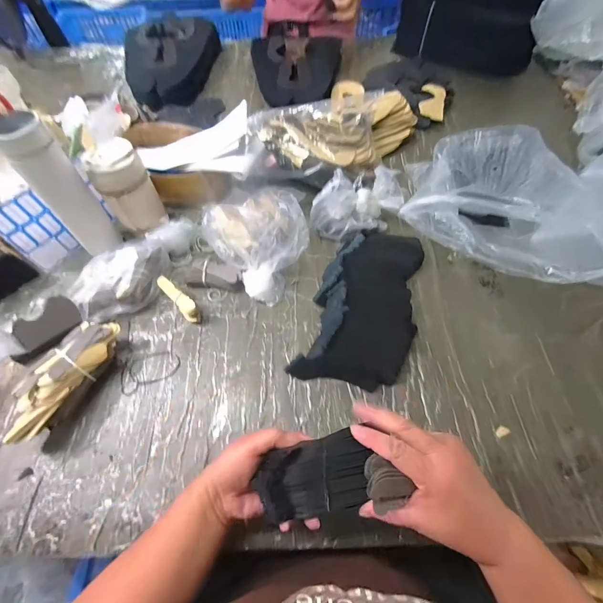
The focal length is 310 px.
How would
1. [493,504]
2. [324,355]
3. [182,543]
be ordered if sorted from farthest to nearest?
[324,355], [182,543], [493,504]

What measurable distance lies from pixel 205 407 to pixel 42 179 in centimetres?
38.8

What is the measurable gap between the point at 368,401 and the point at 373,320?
0.115 metres

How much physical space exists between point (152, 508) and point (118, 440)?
0.101m

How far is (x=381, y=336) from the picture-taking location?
18.12 inches

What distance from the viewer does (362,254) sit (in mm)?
494

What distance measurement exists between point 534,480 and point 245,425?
361mm

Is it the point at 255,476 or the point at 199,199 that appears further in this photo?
the point at 199,199

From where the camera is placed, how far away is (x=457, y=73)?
0.979m

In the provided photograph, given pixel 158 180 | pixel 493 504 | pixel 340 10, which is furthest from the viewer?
pixel 340 10

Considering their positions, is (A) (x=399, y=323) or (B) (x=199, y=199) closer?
(A) (x=399, y=323)

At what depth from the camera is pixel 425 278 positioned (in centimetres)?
53.4

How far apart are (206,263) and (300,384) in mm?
255

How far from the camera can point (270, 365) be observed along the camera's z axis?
0.467 m

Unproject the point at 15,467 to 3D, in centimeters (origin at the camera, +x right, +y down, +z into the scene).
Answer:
(-36.2, 21.0, 39.7)

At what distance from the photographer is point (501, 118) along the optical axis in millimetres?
931

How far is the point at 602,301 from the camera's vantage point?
1.601 feet

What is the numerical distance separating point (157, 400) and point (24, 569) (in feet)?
1.359

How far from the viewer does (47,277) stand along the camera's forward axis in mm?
554

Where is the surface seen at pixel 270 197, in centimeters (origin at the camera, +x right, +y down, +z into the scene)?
(-5.5, -18.4, 55.7)

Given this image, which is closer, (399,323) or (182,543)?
(182,543)

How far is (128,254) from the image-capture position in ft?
1.656

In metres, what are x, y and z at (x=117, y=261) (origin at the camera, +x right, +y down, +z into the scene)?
(-0.292, -0.063, 0.500)
